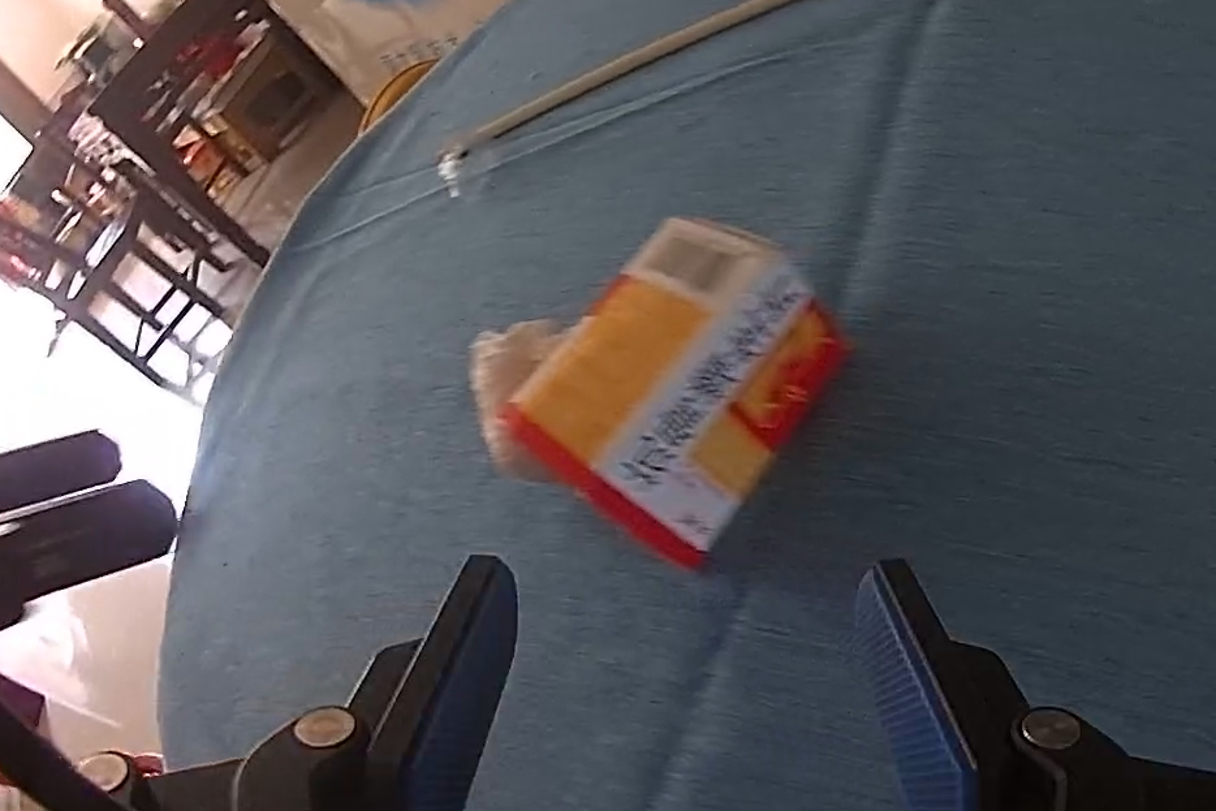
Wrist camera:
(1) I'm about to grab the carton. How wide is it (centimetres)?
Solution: 6.3 centimeters
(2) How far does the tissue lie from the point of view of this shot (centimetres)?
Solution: 23.6 centimeters
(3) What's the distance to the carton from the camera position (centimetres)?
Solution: 19.2 centimeters
